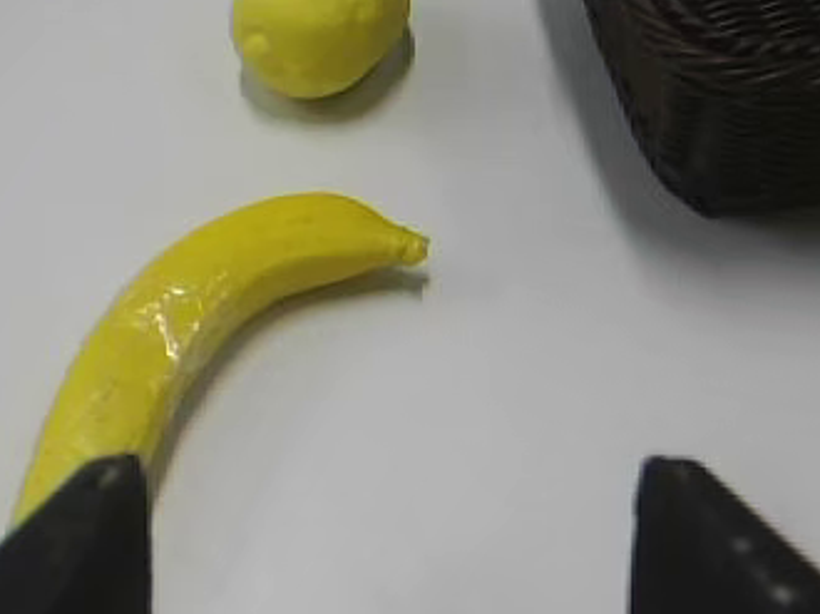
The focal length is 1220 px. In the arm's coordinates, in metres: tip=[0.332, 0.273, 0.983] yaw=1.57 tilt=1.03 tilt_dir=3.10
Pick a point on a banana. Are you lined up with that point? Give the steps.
Banana: pixel (202, 326)
Going straight down, the gripper lands: below the picture
Offset right in the picture ≈ -0.040 m
Offset up in the picture ≈ 0.165 m
Picture right, in the arm's axes = (cos(yaw), sin(yaw)) = (cos(1.57), sin(1.57)) = (0.001, 1.000)
Picture up, in the arm's axes = (-sin(yaw), cos(yaw)) = (-1.000, 0.001)
Move = offset right × picture right + offset up × picture up = -0.040 × (0.001, 1.000) + 0.165 × (-1.000, 0.001) = (-0.165, -0.040) m
Goal = tip + move = (0.332, 0.273) + (-0.165, -0.040) = (0.167, 0.233) m
Distance to move = √((-0.165)² + (-0.040)²) = 0.170 m
Lined up (within 0.02 m)? 0.170 ≥ 0.02, so no
